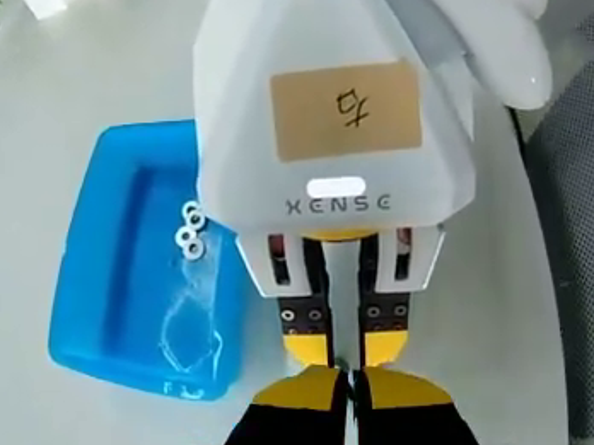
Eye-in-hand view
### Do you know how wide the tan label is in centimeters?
1.5 cm

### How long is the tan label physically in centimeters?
2.5 cm

